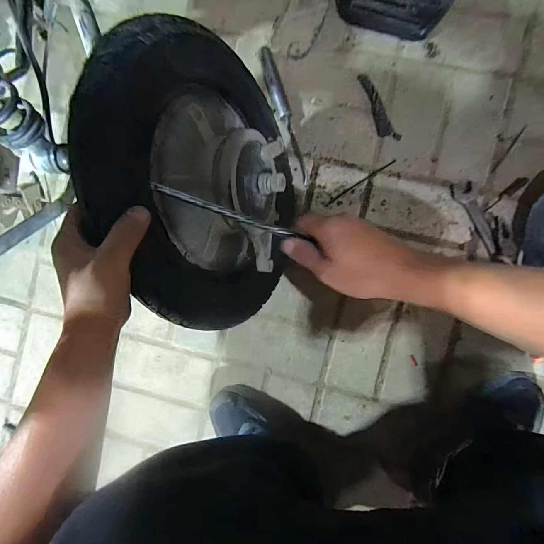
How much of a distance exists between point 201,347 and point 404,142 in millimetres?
519

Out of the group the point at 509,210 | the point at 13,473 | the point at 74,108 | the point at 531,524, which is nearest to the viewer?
the point at 13,473

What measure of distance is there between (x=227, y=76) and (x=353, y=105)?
0.254m

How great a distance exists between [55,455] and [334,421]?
462 mm

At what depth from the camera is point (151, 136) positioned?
330 millimetres

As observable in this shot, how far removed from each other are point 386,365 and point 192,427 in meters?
0.378

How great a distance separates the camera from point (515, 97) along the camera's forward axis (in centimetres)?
54.2

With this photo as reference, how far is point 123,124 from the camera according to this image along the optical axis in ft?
0.932

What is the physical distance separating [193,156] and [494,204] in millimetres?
497

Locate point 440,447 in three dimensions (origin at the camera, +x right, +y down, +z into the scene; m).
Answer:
(0.285, 0.296, 0.544)

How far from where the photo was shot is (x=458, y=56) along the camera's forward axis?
1.813 feet

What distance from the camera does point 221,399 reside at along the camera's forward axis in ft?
1.848

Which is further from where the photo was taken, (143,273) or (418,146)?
(418,146)

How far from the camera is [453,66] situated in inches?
21.80

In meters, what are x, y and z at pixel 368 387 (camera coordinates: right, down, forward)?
(0.172, 0.206, 0.575)

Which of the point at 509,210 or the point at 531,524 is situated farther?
the point at 509,210

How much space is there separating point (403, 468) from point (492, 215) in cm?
45.8

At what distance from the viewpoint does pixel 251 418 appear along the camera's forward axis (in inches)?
21.61

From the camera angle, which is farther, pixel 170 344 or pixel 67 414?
pixel 170 344

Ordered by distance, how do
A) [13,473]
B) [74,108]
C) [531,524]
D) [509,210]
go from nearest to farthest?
[13,473], [74,108], [531,524], [509,210]

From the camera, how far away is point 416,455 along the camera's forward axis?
1.818 ft

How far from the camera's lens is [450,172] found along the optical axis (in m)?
0.554

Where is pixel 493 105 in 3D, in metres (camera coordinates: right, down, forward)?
(0.375, -0.282, 0.545)
